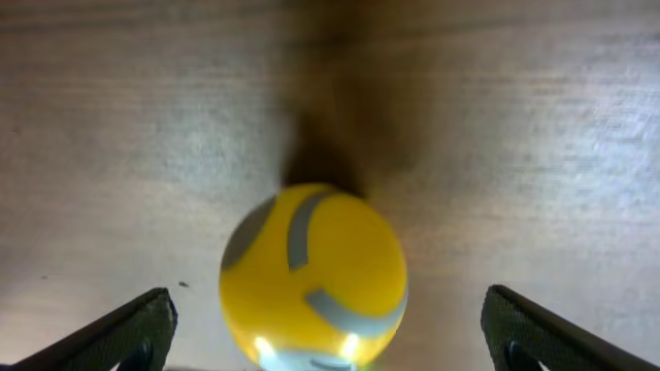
**Question:** What planar move lines the claw up with the yellow ball, no forward motion? Answer in millimeters.
**Answer:** 3 left and 16 up

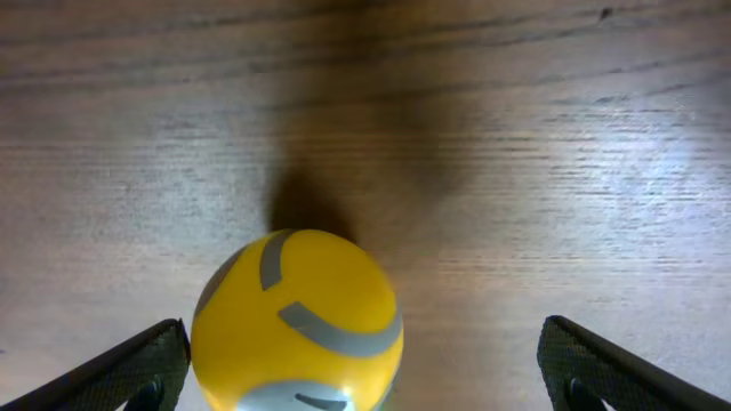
**Question:** What planar move lines the claw up with the yellow ball, no forward motion? Answer in millimeters.
**Answer:** 14 left and 9 up

